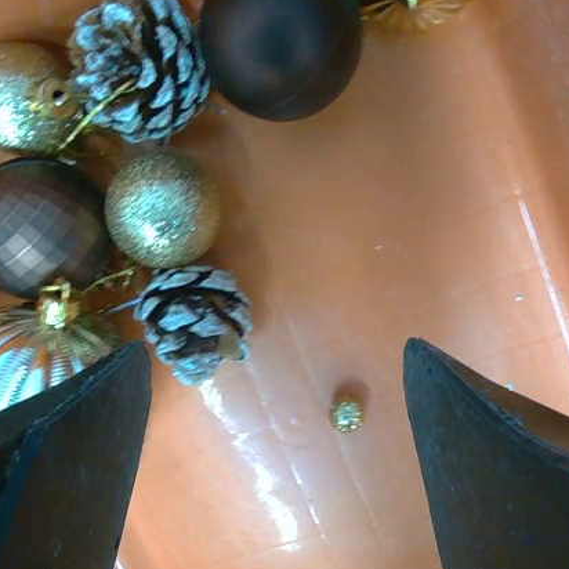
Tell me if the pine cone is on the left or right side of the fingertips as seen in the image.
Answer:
Left.
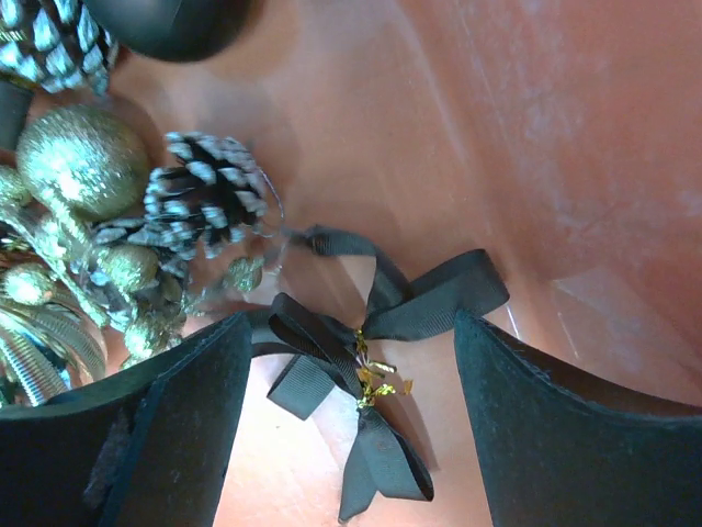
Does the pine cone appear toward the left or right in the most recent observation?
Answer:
Left.
